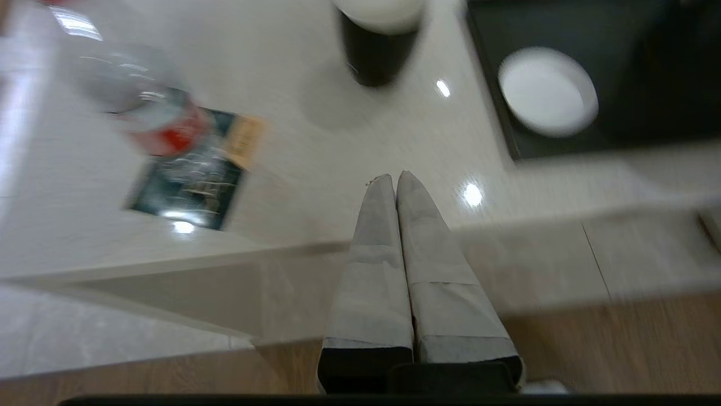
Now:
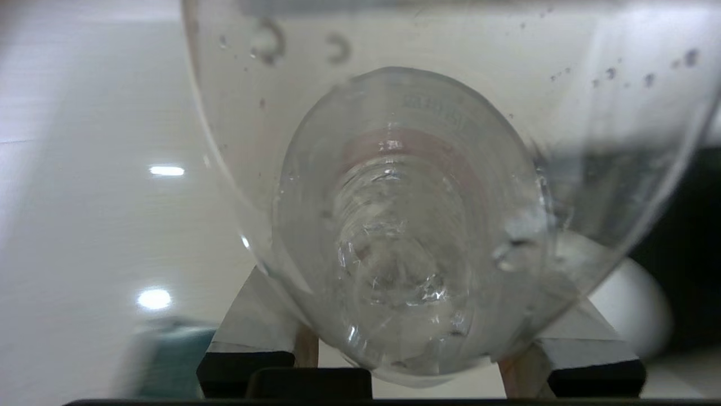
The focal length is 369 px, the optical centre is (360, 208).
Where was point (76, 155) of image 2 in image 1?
out of view
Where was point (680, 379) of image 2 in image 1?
[613, 163]
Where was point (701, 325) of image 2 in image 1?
[640, 127]
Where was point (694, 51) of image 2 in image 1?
out of view
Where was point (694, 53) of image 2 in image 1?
out of view
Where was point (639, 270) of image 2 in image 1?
[594, 86]
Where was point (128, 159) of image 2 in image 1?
out of view
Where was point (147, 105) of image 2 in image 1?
out of view
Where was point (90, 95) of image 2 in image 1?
out of view
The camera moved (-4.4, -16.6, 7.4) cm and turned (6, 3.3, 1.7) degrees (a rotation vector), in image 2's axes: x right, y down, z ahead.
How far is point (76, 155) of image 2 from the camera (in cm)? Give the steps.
In image 1: out of view, so can't triangulate
Estimated depth: about 40.4 cm
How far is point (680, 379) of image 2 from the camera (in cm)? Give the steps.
In image 1: (613, 163)
Lens distortion: small
Corrected for the turn = (613, 163) rotated by (-6, -3.3, -1.7) degrees = (580, 196)
Parallax in y = 196 - 379 = -183 px
Pixels from centre = 196 - 208 = -12 px
Depth = (focal length * move down - pixels from centre * move ahead) / parallax = (369 * (-16.6) - (-12) * 7.4) / (-183) = (-6125.4 - (-88.8)) / (-183) = -6036.6 / (-183) = 33.0 cm
